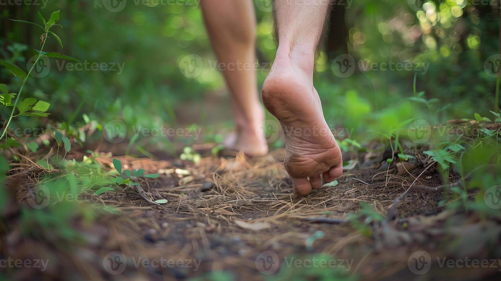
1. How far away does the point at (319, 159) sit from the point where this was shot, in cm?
roughly 65.4 cm
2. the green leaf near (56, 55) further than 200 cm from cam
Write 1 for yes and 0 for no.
0
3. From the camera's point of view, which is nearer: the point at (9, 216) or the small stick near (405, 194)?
the point at (9, 216)
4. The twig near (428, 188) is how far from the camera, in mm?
roughly 545 mm
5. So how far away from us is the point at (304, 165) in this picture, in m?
roughly 0.648 m
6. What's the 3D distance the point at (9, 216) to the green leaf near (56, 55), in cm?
roughly 30.1 cm
